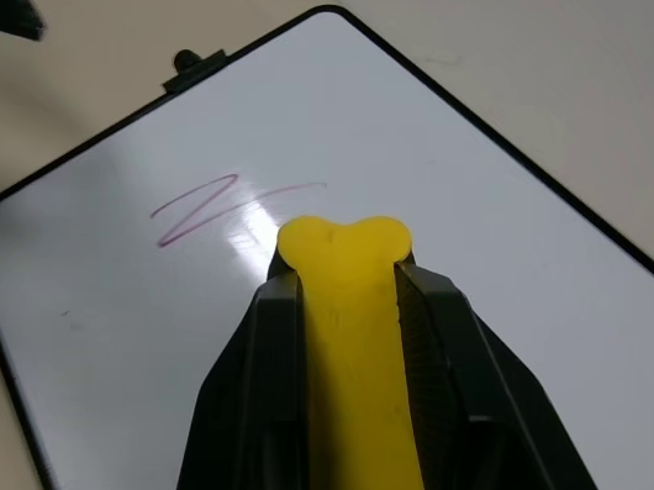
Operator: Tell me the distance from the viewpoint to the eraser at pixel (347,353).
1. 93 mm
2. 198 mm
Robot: 1.
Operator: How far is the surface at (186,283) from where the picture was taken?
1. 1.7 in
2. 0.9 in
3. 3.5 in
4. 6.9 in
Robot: 4.
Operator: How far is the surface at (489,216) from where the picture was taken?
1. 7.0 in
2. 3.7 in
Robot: 1.
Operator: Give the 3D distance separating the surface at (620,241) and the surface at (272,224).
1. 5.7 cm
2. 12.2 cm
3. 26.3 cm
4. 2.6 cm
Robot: 2.
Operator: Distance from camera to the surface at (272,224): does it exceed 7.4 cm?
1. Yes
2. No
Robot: 1.
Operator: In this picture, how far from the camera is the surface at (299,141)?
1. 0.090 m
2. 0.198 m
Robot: 2.
